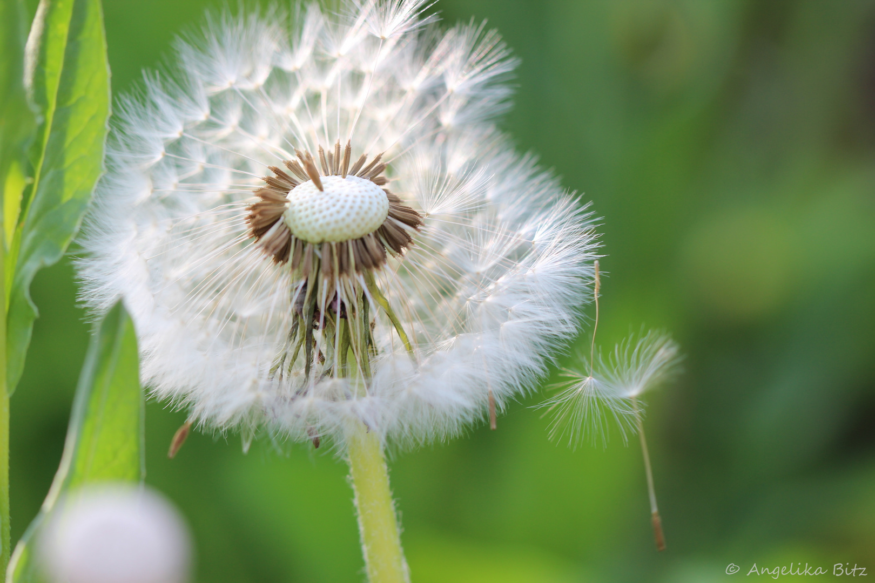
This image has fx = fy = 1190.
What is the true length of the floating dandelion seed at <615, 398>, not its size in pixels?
0.02 meters

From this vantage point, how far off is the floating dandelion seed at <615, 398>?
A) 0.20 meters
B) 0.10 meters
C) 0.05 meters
B

